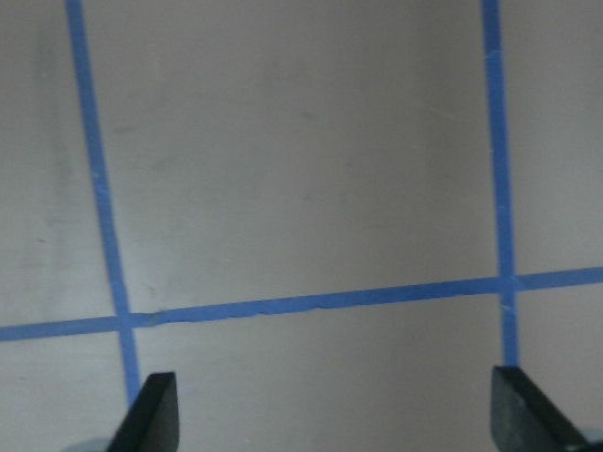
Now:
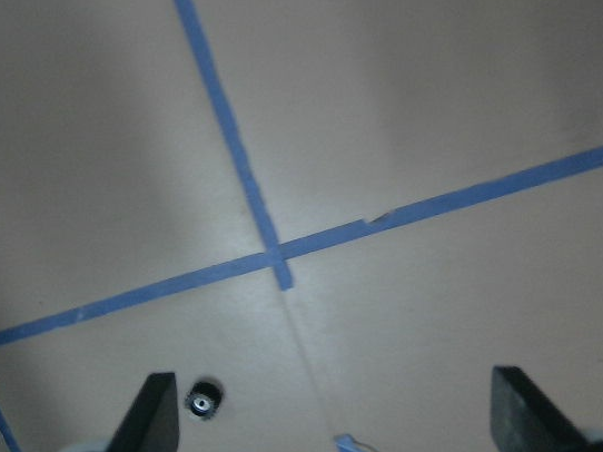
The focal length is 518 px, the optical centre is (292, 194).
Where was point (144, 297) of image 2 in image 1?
out of view
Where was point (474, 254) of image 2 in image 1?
out of view
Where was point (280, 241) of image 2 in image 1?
out of view
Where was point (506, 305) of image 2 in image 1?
out of view
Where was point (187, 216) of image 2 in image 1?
out of view
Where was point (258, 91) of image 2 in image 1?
out of view
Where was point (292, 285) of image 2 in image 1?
out of view
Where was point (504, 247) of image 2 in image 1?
out of view
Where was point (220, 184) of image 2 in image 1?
out of view
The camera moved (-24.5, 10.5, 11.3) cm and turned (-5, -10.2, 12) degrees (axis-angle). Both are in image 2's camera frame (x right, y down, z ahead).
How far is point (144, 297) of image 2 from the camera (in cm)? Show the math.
Same point in image 1: out of view, so can't triangulate
Depth by eye: about 32.2 cm
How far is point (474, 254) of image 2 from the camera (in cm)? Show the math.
Same point in image 1: out of view, so can't triangulate
Depth by eye: about 27.7 cm
